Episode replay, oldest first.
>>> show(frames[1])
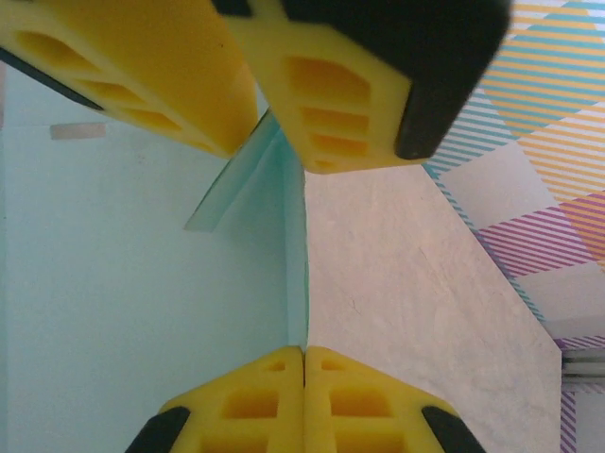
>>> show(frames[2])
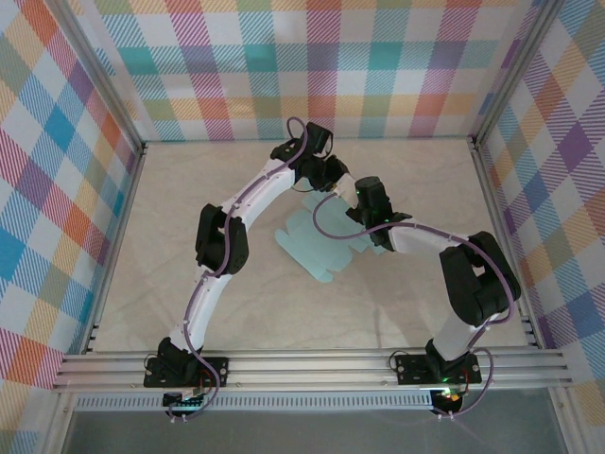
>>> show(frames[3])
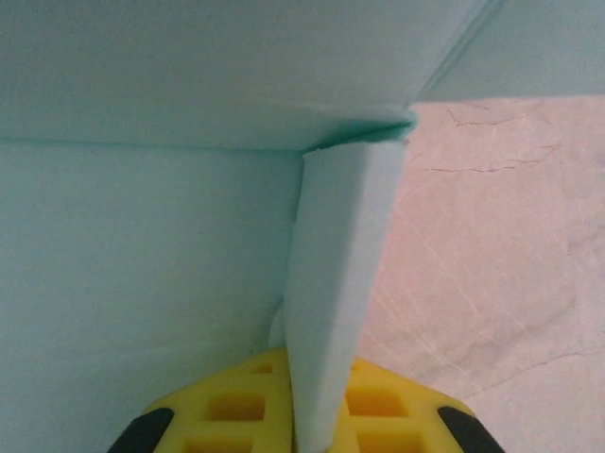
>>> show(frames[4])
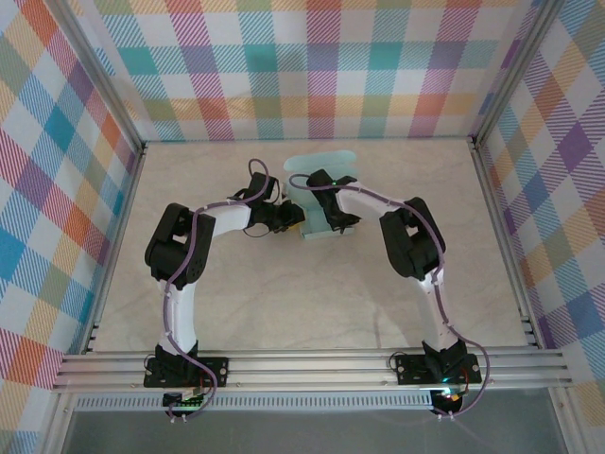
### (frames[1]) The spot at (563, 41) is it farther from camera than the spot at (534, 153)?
No.

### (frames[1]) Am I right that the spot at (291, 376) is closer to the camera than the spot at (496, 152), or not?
Yes.

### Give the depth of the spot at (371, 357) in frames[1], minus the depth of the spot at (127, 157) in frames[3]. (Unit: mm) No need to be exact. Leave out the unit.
192

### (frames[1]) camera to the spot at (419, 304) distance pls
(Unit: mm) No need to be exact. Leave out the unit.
318

